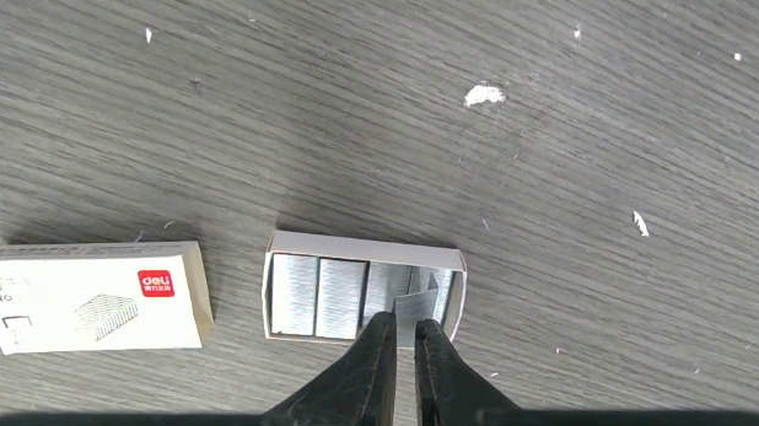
Operator: Sideways adjustment for the white staple box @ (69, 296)? Reply in plain English.
Robot: With respect to the gripper tips, the lateral displacement of the white staple box is 8.8 cm to the left.
